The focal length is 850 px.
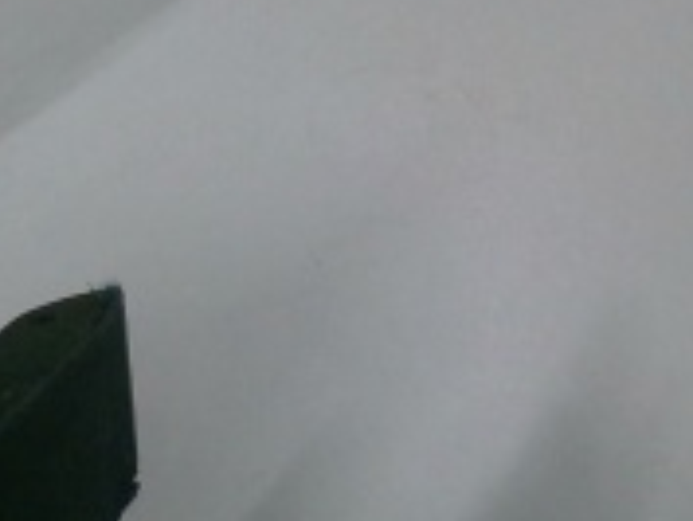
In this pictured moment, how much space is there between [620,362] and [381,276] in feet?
0.148

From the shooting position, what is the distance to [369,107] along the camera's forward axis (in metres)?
0.179

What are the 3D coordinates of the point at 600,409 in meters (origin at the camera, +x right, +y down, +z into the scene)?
(0.043, 0.025, 0.142)

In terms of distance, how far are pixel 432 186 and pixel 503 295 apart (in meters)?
0.028

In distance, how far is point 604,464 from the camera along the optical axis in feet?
0.447

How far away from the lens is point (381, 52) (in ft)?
0.622

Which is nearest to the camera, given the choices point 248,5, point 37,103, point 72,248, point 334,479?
point 334,479

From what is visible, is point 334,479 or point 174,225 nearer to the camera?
point 334,479

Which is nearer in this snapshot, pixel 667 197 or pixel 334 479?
pixel 334 479

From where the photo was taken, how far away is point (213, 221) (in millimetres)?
158

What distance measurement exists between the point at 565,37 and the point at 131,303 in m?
0.120

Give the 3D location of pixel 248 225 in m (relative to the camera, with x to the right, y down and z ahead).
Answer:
(-0.018, -0.006, 0.158)

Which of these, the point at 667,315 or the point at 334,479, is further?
the point at 667,315

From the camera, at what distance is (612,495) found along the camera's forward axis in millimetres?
133

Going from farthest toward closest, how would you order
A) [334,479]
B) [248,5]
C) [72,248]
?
[248,5] > [72,248] > [334,479]

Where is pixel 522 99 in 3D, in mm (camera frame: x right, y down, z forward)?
(39, -35, 185)

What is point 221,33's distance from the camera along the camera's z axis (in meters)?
0.189

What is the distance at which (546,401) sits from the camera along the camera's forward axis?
0.142 m

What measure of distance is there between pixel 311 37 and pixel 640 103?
0.075 m

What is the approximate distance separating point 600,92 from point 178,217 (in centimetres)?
9.8

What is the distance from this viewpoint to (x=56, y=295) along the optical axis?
0.477 ft

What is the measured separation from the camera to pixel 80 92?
174mm

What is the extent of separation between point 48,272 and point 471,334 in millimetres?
74
